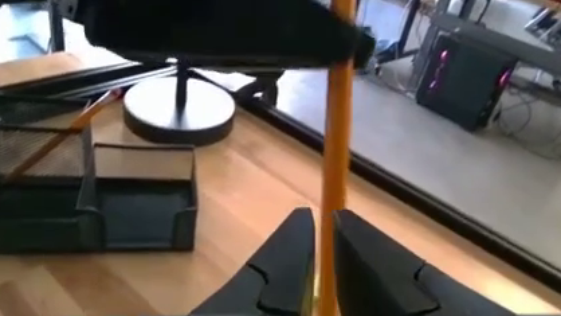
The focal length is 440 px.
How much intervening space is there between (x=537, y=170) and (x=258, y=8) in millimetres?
3000

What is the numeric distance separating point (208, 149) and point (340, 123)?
46.0 cm

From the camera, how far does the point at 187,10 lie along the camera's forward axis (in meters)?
0.141

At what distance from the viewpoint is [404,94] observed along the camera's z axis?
10.832 ft

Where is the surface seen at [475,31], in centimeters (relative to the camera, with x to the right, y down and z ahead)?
(135.8, -87.9, 299.0)

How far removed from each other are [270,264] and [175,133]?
1.657 feet

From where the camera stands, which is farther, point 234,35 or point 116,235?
point 116,235

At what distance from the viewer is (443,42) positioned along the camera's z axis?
2.963m

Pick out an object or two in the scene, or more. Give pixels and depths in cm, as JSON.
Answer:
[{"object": "pencil", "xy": [58, 139], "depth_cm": 39.3}]

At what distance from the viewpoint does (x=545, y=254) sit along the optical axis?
1.995 metres

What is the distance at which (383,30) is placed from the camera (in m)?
3.856

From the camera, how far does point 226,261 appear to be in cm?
42.4

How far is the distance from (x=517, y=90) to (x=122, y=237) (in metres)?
3.381

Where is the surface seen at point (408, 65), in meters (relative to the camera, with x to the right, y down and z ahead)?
(1.084, -0.784, 3.658)

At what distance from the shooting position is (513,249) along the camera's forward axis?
50.0 centimetres

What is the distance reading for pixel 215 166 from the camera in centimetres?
55.1

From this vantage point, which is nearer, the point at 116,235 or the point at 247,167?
the point at 116,235

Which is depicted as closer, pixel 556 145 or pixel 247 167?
pixel 247 167
